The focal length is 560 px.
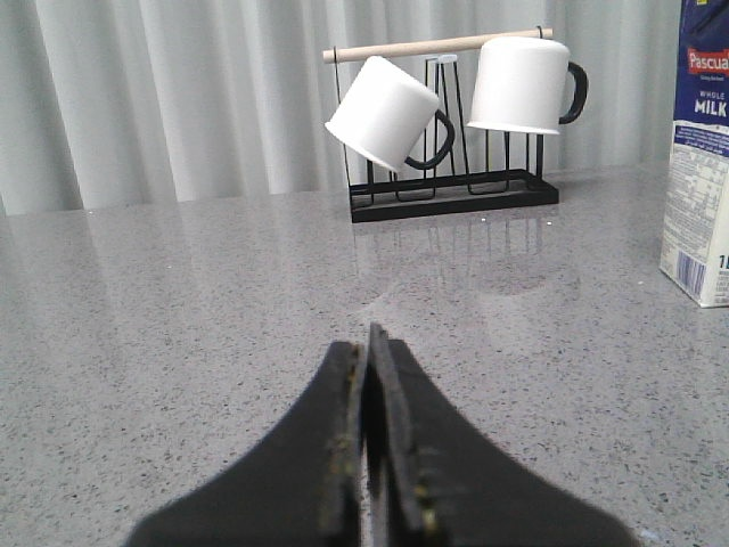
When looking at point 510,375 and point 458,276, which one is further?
point 458,276

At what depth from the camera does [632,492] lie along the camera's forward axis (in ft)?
0.720

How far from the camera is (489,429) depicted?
26.3cm

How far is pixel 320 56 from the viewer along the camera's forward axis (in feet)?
2.460

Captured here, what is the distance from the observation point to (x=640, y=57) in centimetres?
73.6

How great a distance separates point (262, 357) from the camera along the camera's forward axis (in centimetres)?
34.7

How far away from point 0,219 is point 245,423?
2.282 feet

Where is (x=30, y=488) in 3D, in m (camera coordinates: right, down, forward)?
(-0.152, 0.109, 0.254)

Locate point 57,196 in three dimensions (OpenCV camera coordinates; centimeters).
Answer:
(-44.2, -7.4, 80.8)

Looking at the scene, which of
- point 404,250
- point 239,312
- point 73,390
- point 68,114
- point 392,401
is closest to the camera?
point 392,401

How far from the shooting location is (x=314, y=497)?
62mm

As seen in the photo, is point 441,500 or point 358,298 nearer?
point 441,500

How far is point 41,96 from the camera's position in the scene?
0.763 metres

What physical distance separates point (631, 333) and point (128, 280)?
0.408m

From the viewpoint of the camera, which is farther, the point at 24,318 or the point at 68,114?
the point at 68,114

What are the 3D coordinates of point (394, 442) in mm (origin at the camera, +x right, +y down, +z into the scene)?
(4, 28, 79)

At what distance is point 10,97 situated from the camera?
75.0 centimetres

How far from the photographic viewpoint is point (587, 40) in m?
0.744

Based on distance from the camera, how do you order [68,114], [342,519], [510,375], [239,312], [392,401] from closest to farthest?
[342,519]
[392,401]
[510,375]
[239,312]
[68,114]

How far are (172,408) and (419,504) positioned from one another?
27.1 cm

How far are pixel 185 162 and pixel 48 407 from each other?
51.7 centimetres

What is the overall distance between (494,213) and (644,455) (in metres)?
0.380
